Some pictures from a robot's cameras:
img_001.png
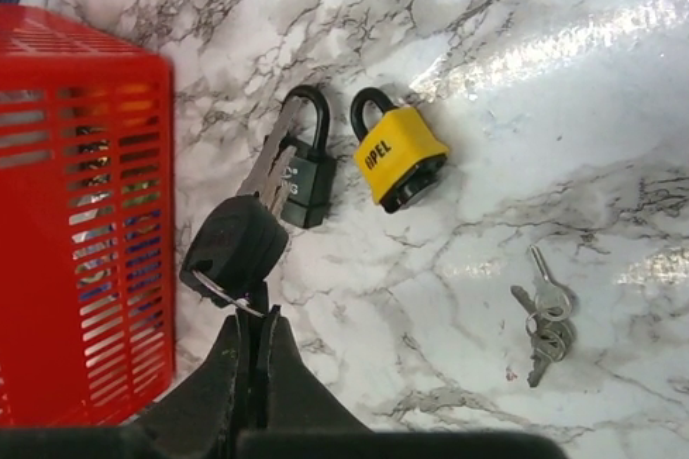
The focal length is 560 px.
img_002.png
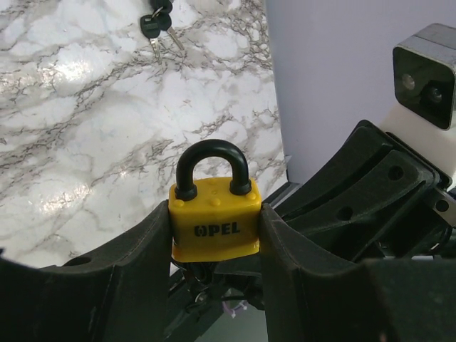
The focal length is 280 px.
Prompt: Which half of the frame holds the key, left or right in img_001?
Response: Right

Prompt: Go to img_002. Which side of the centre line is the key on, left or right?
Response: Left

